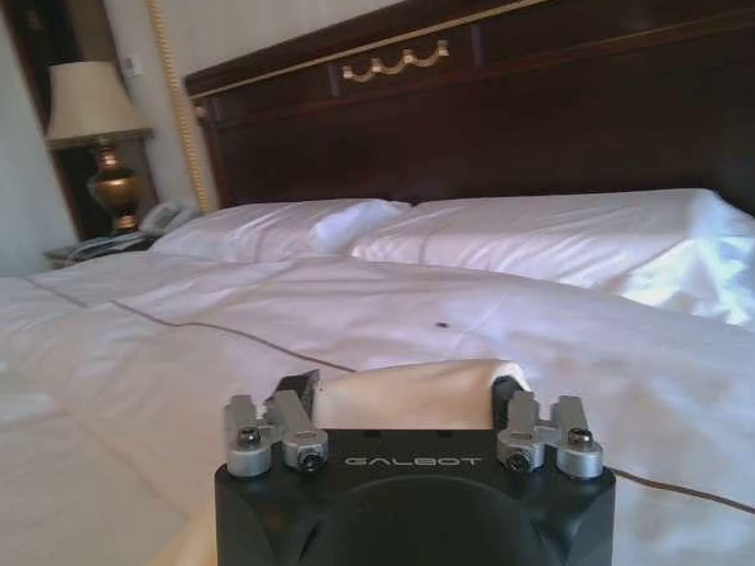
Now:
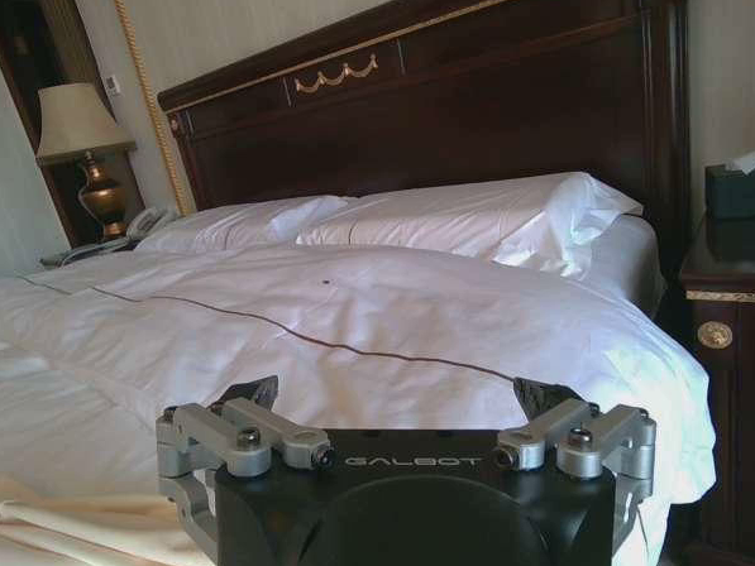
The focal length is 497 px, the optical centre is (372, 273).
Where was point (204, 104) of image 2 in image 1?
[234, 90]
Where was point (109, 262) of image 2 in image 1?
[126, 264]
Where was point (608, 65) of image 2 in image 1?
[746, 62]
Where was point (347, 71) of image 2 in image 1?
[407, 59]
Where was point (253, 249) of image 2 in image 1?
[309, 263]
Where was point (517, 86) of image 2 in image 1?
[621, 84]
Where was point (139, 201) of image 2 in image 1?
[154, 193]
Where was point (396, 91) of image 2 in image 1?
[466, 84]
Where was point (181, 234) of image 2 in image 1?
[206, 234]
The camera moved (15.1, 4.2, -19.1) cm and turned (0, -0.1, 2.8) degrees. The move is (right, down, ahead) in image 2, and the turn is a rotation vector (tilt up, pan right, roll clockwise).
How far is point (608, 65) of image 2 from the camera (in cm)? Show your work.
Same point in image 1: (746, 62)
Lens distortion: small
Corrected for the turn = (746, 62) rotated by (0, 0.1, -2.8) degrees = (737, 44)
Shift in x = 737 - 608 = 129 px
Pixels from centre = 737 - 372 = 365 px
Depth = (focal length · move right - pixels from centre · move ahead) / shift = (497 · 15.1 - 365 · (-19.1)) / 129 = (7504.7 - (-6971.5)) / 129 = 14476.2 / 129 = 112.2 cm
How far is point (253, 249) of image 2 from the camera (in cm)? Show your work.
Same point in image 1: (309, 263)
Lens distortion: small
Corrected for the turn = (309, 263) rotated by (0, 0.1, -2.8) degrees = (309, 266)
Shift in x = 309 - 253 = 56 px
Pixels from centre = 309 - 372 = -63 px
Depth = (focal length · move right - pixels from centre · move ahead) / shift = (497 · 15.1 - (-63) · (-19.1)) / 56 = (7504.7 - 1203.3) / 56 = 6301.4 / 56 = 112.5 cm
